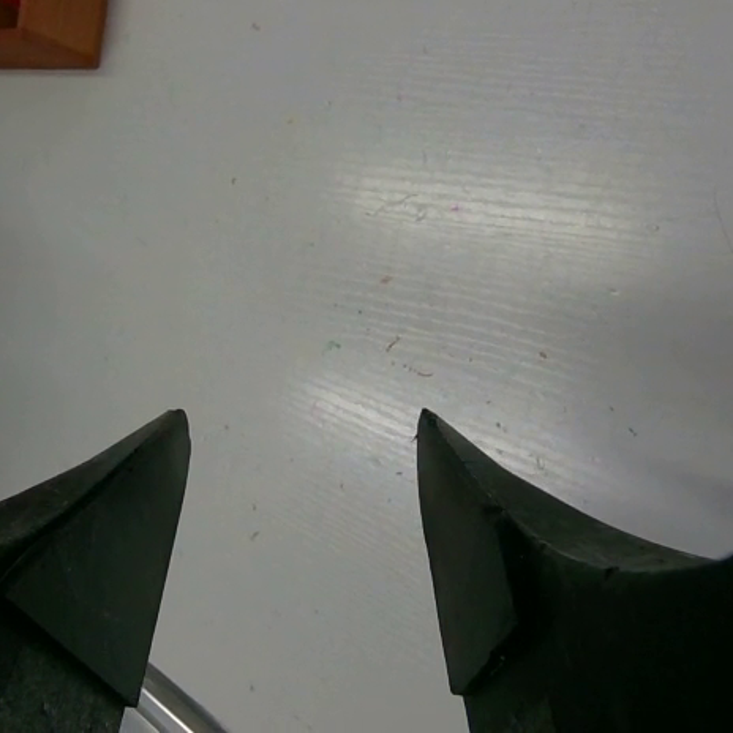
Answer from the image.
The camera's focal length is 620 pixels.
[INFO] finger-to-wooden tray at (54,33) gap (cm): 32.4
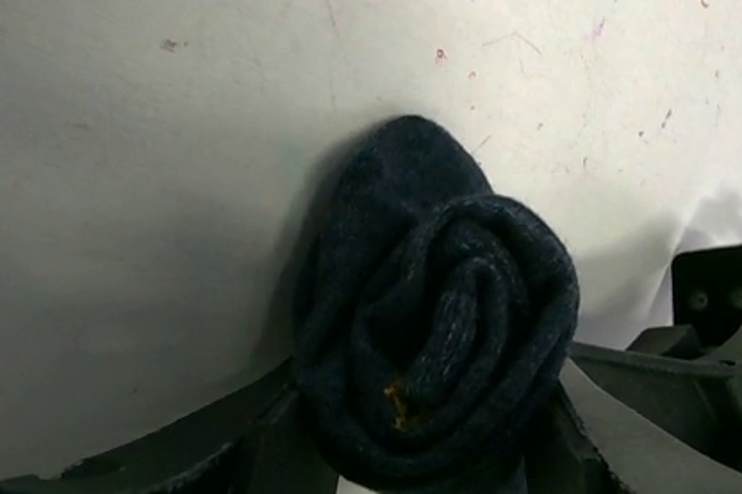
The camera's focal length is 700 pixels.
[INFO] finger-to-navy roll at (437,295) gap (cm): 3.8
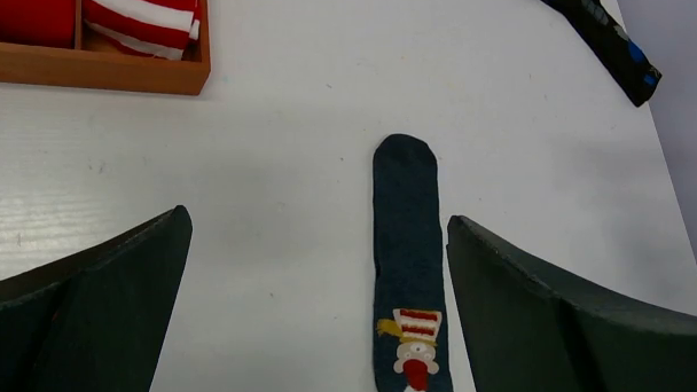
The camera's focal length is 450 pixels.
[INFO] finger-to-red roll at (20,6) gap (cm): 27.6
